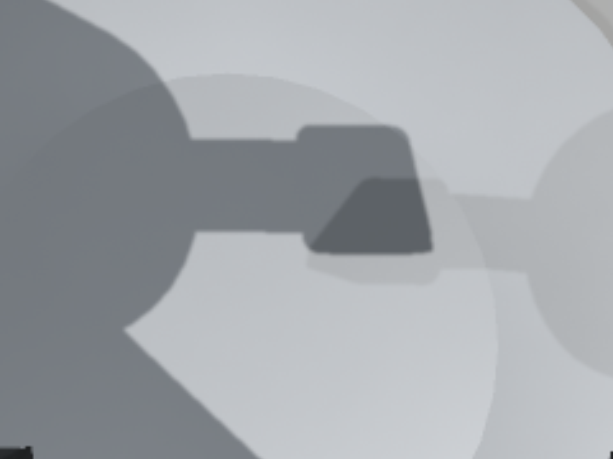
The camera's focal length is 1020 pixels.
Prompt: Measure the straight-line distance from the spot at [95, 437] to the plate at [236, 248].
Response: 2.5 inches

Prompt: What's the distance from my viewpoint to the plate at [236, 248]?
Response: 10.9 inches

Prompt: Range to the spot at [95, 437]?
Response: 10.8 inches

